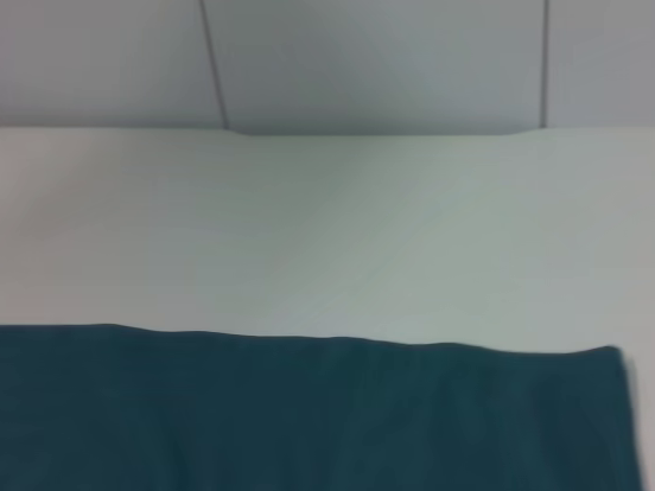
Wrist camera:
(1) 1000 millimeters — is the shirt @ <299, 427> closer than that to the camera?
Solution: Yes
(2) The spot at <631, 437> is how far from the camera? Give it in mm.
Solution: 377 millimeters
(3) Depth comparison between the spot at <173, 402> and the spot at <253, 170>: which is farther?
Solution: The spot at <253, 170>
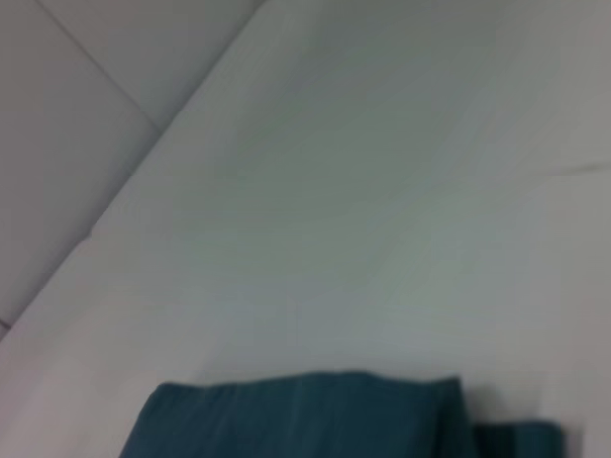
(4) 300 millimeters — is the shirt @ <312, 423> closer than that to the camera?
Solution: No
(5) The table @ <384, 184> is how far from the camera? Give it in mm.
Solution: 505 millimeters
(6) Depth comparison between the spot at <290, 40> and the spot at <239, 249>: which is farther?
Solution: The spot at <290, 40>
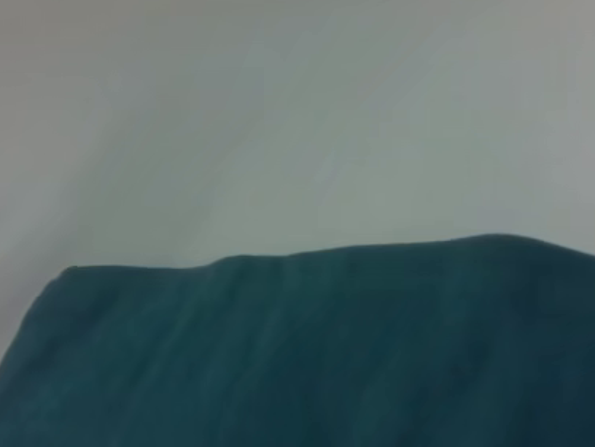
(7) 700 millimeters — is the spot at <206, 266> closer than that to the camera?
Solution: Yes
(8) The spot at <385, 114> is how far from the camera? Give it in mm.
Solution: 359 millimeters
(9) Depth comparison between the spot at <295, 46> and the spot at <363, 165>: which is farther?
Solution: The spot at <295, 46>
